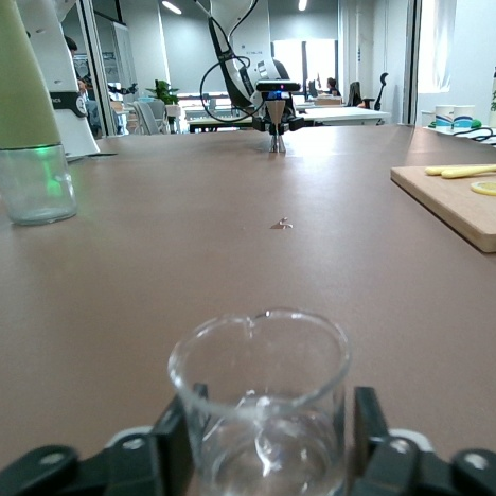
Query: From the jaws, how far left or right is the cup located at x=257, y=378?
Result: Left by 0.4 in
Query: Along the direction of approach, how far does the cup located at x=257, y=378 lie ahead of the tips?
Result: 0.5 in
